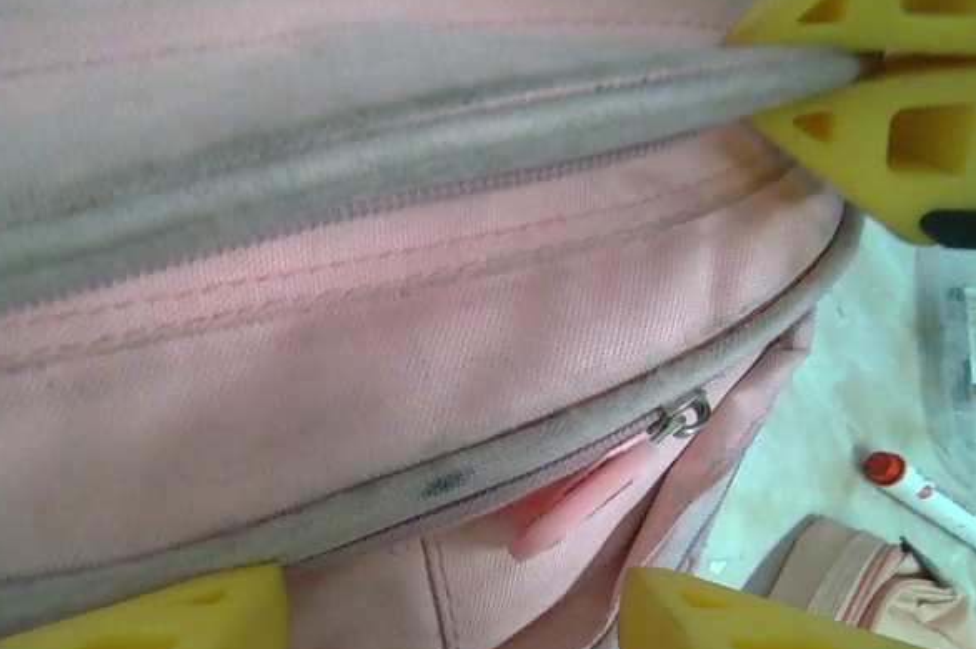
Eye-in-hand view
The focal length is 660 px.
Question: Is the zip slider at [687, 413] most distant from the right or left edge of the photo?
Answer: Left

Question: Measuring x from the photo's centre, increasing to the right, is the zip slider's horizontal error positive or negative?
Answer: Positive

